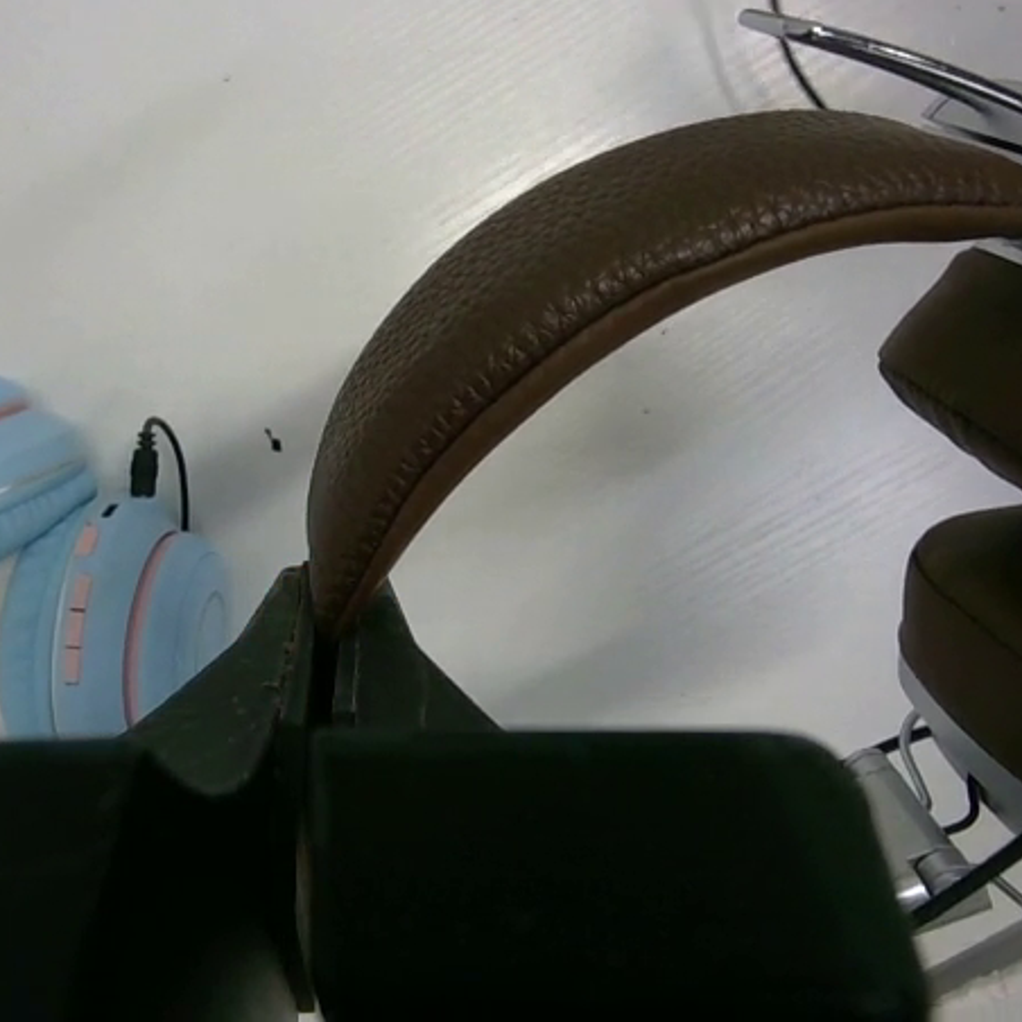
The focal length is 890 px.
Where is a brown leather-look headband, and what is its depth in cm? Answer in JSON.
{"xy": [672, 218], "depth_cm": 10.3}
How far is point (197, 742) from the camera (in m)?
0.08
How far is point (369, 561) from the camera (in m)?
0.11
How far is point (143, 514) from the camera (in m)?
0.27
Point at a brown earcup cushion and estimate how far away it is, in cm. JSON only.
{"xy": [998, 627], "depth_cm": 15.2}
